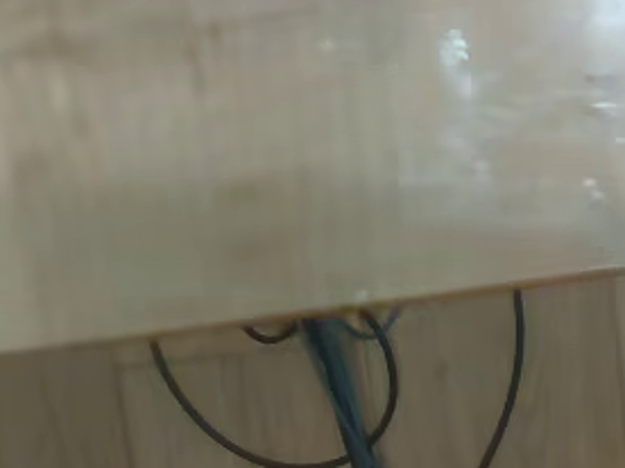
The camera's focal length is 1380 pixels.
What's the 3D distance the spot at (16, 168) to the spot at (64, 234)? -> 17 mm
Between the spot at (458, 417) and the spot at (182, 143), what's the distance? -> 603 mm
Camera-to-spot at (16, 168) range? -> 307 mm
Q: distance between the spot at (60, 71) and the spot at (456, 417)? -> 613 mm
